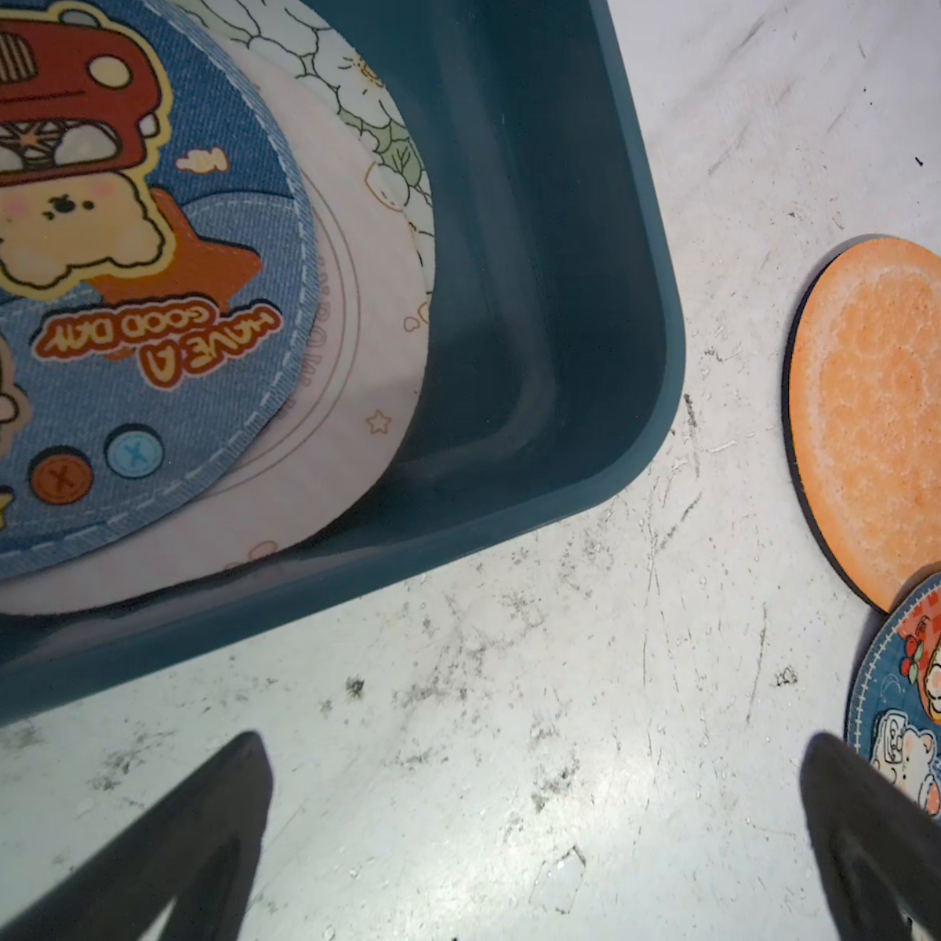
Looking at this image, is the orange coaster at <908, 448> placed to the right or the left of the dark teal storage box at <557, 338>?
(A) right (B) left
A
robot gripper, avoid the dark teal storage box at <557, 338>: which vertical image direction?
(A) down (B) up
A
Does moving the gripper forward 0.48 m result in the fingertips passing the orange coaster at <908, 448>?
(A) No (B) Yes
B
